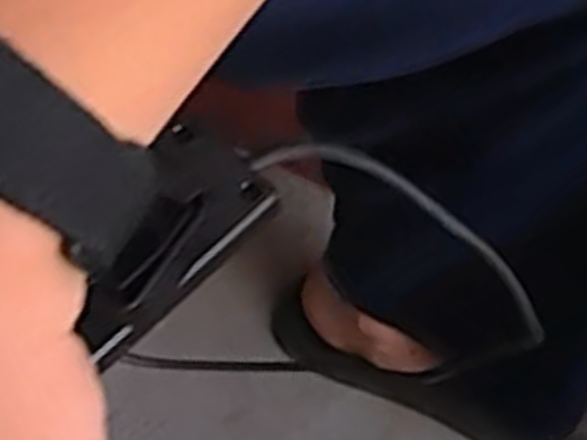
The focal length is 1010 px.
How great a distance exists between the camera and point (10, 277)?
200 mm

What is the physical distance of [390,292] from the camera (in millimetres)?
527

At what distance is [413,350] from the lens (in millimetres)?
612

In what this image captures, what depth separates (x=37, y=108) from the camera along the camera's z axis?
0.624ft

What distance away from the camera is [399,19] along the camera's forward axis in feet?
0.968
